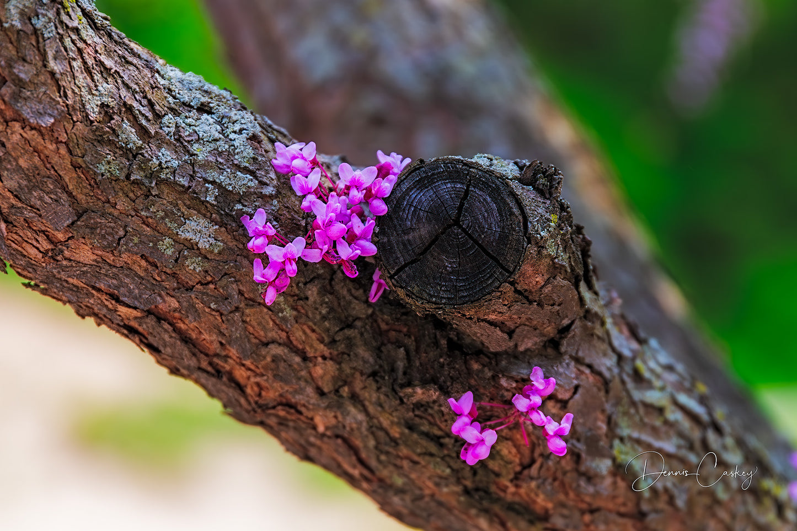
Based on the photo, the length of the pink flower at [292, 254] is estimated at 1.5 centimetres.
A straight line from the pink flower cluster at [329, 220] to the pink flower at [292, 254] would be 1.4 centimetres long.
Relative to the camera, the knot on branch sits at a depth of 23.5 centimetres.
Measured across, the pink flower cluster at [329, 220] comes to 5.0 centimetres.
Measured across, the knot on branch comes to 4.2 centimetres.
